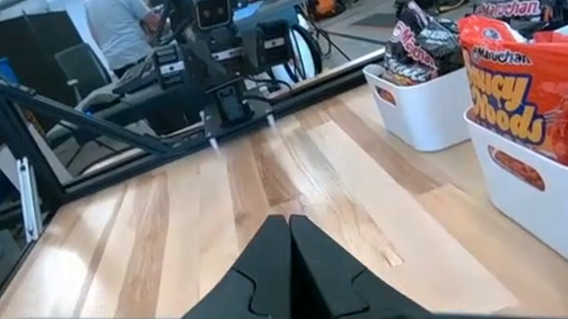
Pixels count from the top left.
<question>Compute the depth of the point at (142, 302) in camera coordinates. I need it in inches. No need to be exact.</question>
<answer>15 inches</answer>
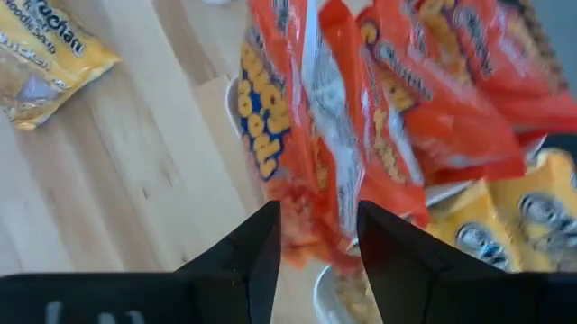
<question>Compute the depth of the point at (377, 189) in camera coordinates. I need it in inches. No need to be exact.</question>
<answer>7 inches</answer>
